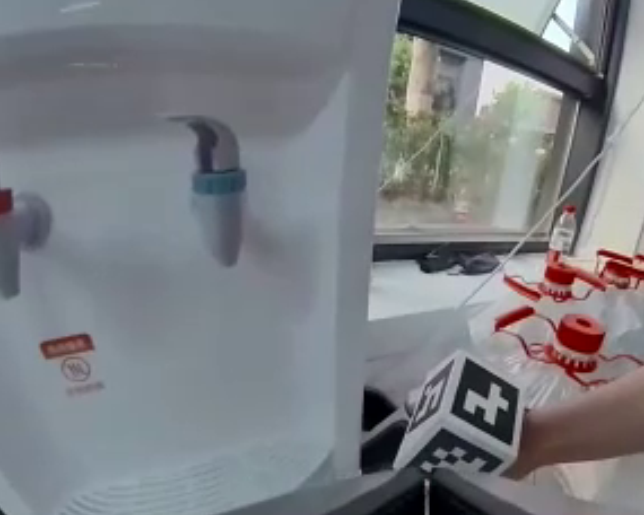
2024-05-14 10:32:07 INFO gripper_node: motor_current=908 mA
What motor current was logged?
The logged motor current was 908 mA.

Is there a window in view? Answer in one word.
Yes

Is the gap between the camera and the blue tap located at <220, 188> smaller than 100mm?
No

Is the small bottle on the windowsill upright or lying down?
The small bottle is upright.

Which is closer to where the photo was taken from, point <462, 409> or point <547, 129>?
Point <462, 409>

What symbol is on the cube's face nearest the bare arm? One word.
Cross

